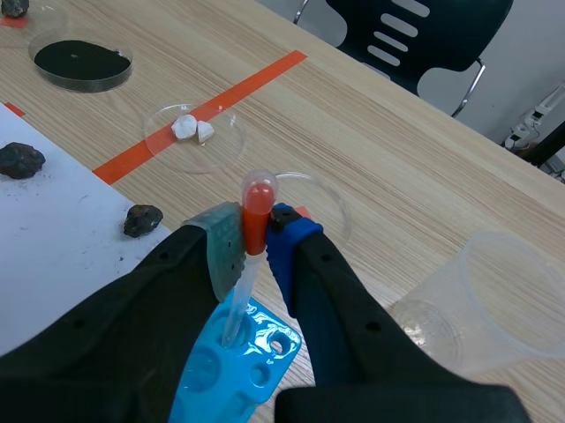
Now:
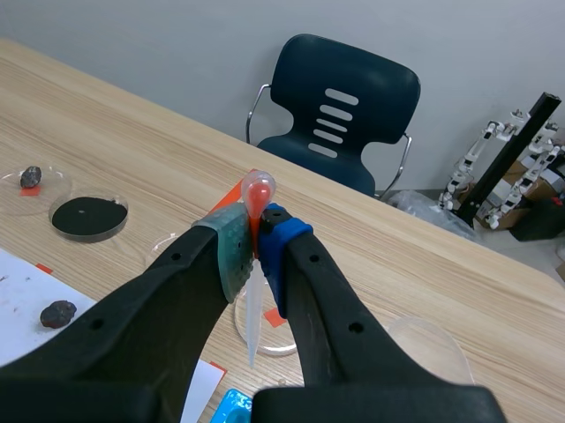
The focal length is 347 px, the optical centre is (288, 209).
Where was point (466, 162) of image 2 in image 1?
[535, 115]
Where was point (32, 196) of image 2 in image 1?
[14, 28]
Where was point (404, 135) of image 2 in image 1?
[478, 61]
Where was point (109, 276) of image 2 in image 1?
[96, 133]
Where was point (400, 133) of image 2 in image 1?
[473, 58]
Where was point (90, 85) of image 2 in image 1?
out of view
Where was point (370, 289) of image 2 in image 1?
[425, 209]
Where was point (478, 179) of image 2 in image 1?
[542, 137]
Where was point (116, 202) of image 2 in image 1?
[120, 54]
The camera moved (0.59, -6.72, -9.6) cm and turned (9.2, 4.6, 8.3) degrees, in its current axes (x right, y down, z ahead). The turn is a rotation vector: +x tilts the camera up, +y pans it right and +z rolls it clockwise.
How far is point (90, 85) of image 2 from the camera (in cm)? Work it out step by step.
Same point in image 1: out of view, so can't triangulate
Depth ≈ 66.4 cm
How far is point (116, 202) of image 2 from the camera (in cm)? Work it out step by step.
Same point in image 1: (120, 54)
Lens distortion: small
Without the rotation = (120, 54) rotated by (-9.2, -4.6, -8.3) degrees = (77, 138)
Disparity in y = 138 - 202 = -64 px
Pixels from centre = 138 - 209 = -71 px
Depth = (focal length * move down - pixels from centre * move ahead) / disparity = (347 * (-6.72) - (-71) * (-9.6)) / (-64) = (-2331.84 - 681.6) / (-64) = -3013.44 / (-64) = 47.1 cm
